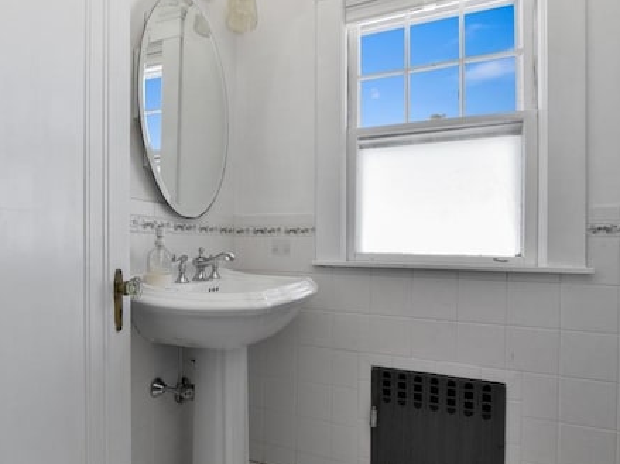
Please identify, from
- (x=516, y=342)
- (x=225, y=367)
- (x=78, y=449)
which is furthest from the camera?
(x=516, y=342)

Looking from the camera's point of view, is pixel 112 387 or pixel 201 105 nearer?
pixel 112 387

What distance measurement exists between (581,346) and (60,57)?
67.2 inches

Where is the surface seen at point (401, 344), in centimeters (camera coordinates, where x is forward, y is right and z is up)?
(154, 36, -45)

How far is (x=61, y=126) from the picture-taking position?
641 mm

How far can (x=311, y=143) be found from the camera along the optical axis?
5.51ft

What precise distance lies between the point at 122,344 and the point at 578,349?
1.46 metres

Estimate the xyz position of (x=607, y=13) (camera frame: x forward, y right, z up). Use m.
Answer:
(1.39, 0.97, 0.72)

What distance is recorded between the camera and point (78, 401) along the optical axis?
67 cm

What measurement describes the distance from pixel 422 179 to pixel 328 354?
0.84 meters

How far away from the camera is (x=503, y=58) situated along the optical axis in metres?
1.54

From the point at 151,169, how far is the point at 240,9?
2.66 feet

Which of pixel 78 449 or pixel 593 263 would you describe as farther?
pixel 593 263

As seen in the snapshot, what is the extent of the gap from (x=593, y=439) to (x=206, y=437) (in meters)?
1.30

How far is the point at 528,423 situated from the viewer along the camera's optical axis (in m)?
1.42

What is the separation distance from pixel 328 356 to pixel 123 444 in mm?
968

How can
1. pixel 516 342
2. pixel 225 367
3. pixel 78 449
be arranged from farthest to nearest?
1. pixel 516 342
2. pixel 225 367
3. pixel 78 449

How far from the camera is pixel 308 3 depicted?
169cm

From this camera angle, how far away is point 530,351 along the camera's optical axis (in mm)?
1424

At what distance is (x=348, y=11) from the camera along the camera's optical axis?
1.67 metres

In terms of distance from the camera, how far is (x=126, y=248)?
2.65 feet

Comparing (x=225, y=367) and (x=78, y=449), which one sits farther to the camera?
(x=225, y=367)

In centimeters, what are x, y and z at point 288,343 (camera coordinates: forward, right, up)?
(166, -10, -50)
